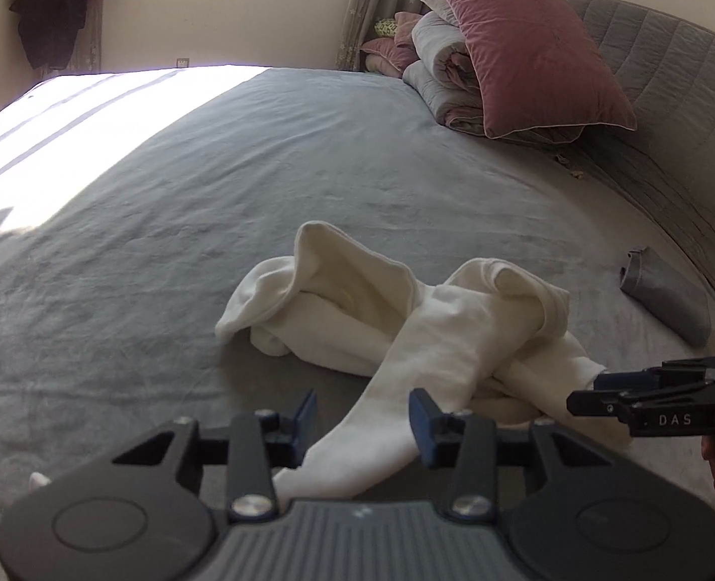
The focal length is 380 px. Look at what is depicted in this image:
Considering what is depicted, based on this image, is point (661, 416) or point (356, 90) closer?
point (661, 416)

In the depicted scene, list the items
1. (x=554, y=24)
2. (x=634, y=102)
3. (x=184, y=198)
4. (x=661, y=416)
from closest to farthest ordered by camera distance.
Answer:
(x=661, y=416) < (x=184, y=198) < (x=554, y=24) < (x=634, y=102)

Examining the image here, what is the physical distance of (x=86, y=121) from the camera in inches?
26.69

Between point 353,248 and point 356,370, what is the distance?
0.098m

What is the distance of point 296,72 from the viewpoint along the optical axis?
122.3 cm

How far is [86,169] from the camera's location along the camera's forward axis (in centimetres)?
50.3

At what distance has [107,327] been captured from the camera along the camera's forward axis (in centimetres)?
29.4

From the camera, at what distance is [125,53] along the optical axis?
174.4 centimetres

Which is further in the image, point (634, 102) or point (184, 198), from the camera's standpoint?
point (634, 102)

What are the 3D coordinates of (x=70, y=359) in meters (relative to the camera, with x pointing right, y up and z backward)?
(-0.257, -0.058, -0.258)

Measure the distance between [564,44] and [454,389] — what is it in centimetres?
92.7

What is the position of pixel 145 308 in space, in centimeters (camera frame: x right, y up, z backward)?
(-20.5, -1.5, -32.1)

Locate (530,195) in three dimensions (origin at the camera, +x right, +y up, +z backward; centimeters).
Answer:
(35.0, 19.5, -68.8)

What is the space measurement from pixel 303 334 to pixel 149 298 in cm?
16.9

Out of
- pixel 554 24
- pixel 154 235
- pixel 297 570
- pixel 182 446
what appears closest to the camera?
pixel 297 570

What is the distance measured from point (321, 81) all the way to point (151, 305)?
3.631ft

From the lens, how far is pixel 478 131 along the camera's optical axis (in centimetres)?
94.5

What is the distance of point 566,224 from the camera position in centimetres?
62.7

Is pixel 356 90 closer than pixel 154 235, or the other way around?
pixel 154 235

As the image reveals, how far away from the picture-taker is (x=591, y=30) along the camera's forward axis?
935 mm

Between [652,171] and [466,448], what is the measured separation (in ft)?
3.664

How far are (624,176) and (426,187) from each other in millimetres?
731

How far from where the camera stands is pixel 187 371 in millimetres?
282
